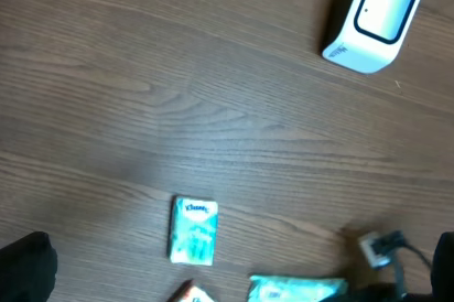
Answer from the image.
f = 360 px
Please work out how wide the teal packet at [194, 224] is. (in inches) about 2.1 inches
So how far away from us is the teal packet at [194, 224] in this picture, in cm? about 41.8 centimetres
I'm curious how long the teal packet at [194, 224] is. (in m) about 0.075 metres
